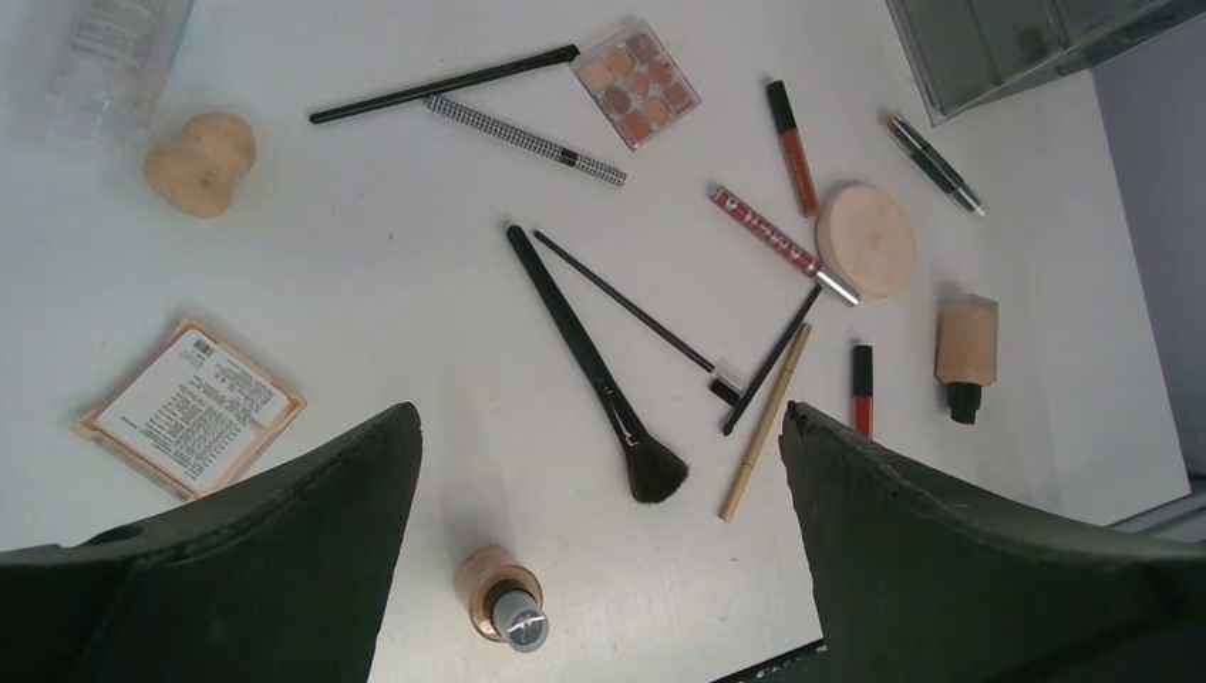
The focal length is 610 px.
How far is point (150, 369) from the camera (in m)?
0.291
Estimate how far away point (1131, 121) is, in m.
0.654
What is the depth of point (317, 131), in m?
0.341
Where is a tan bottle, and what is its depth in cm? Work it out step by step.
Pixel: (964, 366)
Endpoints: (964, 423), (968, 295)
Apparent size = sqrt((968 - 964)^2 + (423 - 295)^2) = 128 px
Real size: about 9.9 cm
Distance = focal length * real size / apparent size = 610 * 9.9 / 128 = 47.2 cm
